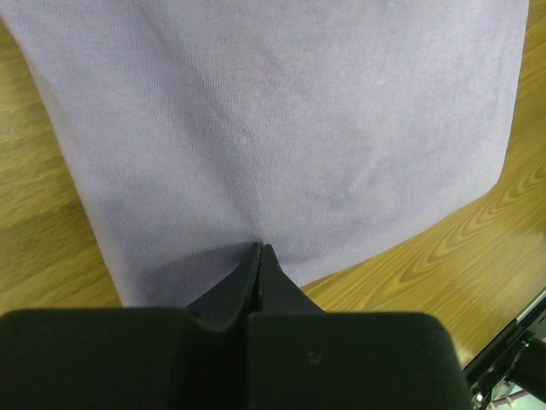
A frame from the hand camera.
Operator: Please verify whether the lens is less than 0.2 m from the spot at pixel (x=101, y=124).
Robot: Yes
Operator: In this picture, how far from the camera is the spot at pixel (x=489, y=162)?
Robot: 224 mm
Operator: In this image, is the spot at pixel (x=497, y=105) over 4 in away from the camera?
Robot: Yes
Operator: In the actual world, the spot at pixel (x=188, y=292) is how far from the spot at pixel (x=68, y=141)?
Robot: 74 mm
